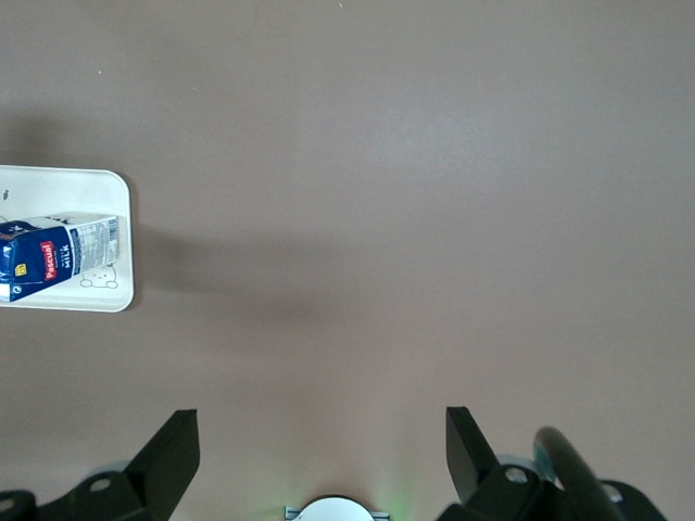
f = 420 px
So how far away from us is the point at (117, 338) in this picture? I need it in millimetres. 678 mm
What's nearer the camera in this picture, the milk at (54, 252) or the tray at (110, 195)? the milk
Depth reading at the point at (635, 111)? I need it in millimetres. 598 mm
For this image, determine the depth of the point at (425, 201). I need it in millimetres. 628 mm
